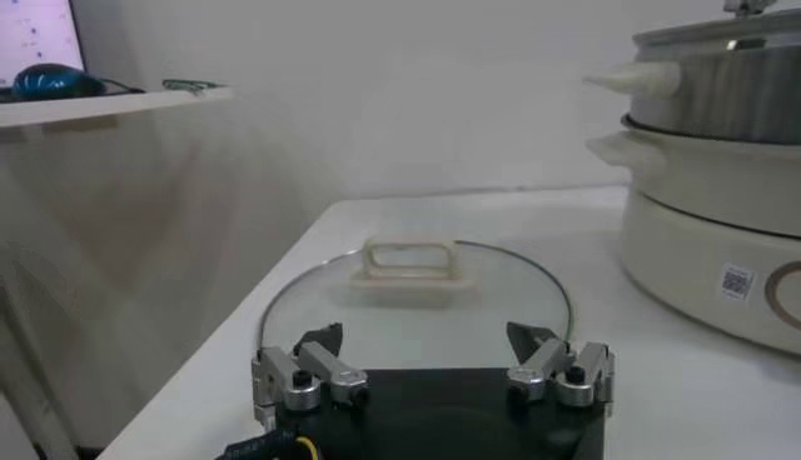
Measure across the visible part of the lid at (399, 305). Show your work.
Real size ~ 29.1 cm
Edge pixels: (268, 305), (570, 305)
Size in pixels = 570 - 268 = 302 px
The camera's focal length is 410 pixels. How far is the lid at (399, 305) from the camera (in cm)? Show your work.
Depth = focal length * real size / size in pixels = 410 * 29.1 / 302 = 39.5 cm
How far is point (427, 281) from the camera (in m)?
0.372
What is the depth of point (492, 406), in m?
0.149
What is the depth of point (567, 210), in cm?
59.5
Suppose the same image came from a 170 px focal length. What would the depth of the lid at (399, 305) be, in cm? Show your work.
Depth = focal length * real size / size in pixels = 170 * 29.1 / 302 = 16.4 cm
